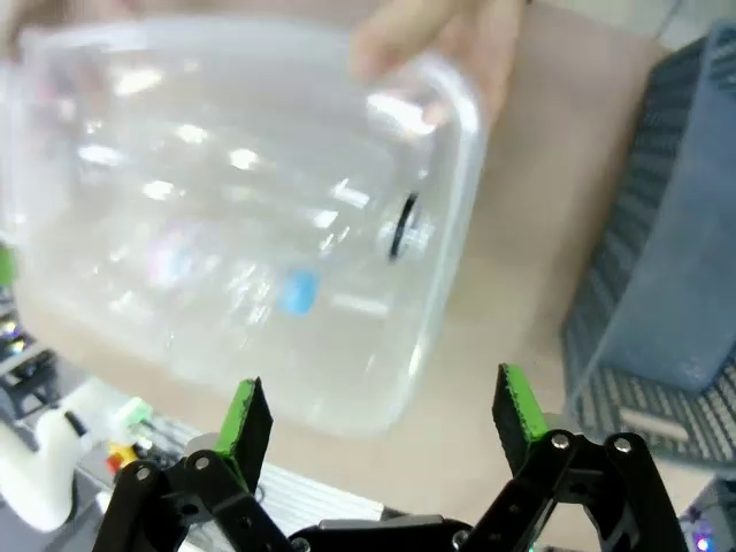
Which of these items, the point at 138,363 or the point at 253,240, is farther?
the point at 138,363

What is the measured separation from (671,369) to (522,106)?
29.5 cm

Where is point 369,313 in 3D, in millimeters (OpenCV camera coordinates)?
(1, 27, 398)

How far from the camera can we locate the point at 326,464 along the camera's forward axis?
20.02 inches

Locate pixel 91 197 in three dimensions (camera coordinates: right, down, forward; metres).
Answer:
(-0.353, -0.112, 0.444)

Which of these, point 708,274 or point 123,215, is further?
point 123,215

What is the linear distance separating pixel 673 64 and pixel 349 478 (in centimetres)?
56.1

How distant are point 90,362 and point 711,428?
858mm

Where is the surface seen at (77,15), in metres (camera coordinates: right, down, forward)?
(-0.386, -0.358, 0.370)

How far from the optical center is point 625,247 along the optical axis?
246 millimetres

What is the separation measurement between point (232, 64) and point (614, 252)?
1.200 ft

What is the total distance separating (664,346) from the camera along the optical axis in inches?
13.13

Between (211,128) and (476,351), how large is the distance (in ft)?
1.123

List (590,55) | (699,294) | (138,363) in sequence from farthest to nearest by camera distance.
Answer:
(138,363), (699,294), (590,55)

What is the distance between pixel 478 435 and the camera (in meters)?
0.429

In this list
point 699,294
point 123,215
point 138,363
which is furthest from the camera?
point 138,363

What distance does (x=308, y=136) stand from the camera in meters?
0.352

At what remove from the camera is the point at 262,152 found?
369 mm

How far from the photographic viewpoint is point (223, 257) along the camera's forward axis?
42.0 centimetres

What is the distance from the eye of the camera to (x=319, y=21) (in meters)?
0.315

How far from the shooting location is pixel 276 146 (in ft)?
1.191

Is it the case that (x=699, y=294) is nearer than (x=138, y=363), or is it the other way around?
(x=699, y=294)

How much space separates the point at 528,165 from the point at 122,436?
2.901 feet
